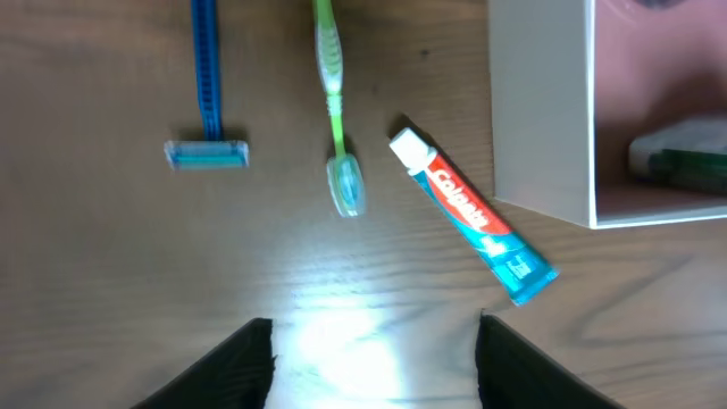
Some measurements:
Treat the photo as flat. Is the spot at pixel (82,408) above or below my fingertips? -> The spot at pixel (82,408) appears below the fingertips in the photo.
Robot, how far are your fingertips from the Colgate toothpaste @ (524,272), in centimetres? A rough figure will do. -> 18 cm from the fingertips.
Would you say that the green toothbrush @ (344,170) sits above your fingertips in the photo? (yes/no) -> Yes.
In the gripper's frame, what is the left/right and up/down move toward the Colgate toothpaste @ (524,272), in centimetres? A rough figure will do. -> Move the gripper 10 cm to the right and 7 cm down.
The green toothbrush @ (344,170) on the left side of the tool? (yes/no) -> Yes
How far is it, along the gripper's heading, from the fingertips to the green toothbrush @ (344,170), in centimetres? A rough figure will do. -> 13 cm or so.
